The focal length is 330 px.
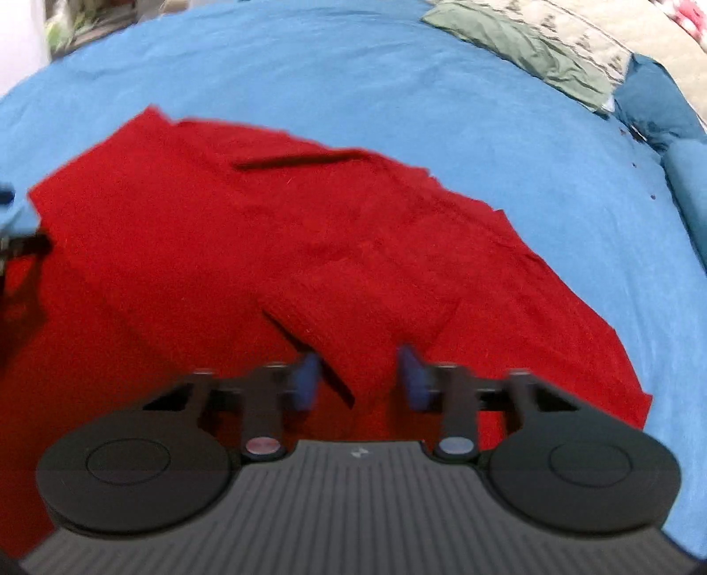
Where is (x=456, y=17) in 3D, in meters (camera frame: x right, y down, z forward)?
(0.278, -0.777, 0.700)

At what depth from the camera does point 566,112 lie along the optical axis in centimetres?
56.4

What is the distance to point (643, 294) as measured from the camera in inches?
8.69

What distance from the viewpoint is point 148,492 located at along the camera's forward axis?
0.038 meters

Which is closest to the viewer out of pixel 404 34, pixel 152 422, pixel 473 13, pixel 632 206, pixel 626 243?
pixel 152 422

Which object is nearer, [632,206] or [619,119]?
[632,206]

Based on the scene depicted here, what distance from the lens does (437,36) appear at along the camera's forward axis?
2.173 feet

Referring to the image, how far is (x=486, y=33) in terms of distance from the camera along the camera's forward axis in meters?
0.678

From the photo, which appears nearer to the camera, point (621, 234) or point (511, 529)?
point (511, 529)

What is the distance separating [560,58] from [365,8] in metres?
0.571

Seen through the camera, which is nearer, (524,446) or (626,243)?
(524,446)

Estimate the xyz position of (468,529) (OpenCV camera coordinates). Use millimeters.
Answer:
(16, 36, 36)

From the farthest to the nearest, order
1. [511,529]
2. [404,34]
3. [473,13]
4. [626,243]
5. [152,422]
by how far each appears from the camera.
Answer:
[473,13] → [404,34] → [626,243] → [152,422] → [511,529]

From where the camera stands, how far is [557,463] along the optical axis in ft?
0.152

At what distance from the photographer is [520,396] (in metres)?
0.073

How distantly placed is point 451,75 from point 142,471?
0.545 m

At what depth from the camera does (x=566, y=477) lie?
0.043 metres

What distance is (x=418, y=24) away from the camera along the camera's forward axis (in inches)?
28.00

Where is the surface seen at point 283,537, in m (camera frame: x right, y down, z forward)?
(-0.011, 0.036, 0.036)

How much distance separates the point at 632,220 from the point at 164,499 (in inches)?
19.48

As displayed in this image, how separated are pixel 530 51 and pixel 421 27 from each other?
12.28 inches

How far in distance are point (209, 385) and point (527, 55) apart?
1.000m

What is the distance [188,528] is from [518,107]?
580mm
